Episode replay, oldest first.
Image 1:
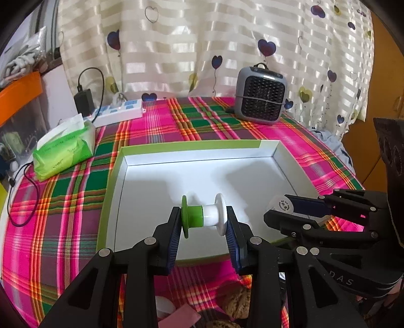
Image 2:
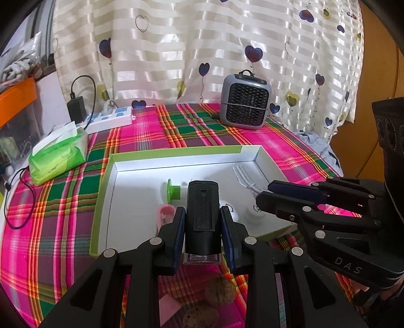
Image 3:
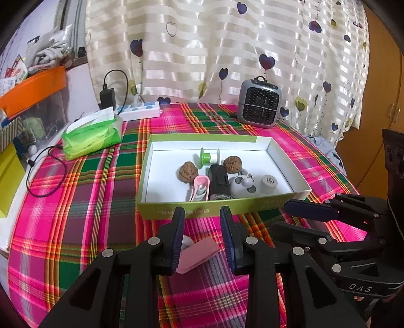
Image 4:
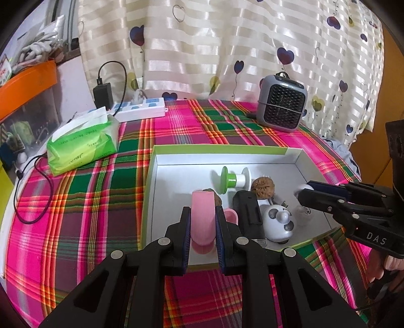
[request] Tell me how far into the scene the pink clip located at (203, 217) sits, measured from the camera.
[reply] 10.6 centimeters
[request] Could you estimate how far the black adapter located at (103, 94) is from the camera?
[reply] 27.0 centimeters
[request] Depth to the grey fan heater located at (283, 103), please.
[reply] 29.2 centimeters
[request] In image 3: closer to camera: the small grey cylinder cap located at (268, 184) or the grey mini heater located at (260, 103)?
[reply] the small grey cylinder cap
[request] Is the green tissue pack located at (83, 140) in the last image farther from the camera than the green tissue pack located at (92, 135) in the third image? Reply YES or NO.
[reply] NO
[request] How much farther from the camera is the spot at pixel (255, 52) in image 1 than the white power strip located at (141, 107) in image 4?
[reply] 5.8 centimeters
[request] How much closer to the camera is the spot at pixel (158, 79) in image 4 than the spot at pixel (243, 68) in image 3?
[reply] 9.4 centimeters
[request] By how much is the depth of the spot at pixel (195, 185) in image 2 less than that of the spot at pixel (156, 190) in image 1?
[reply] 6.0 centimeters
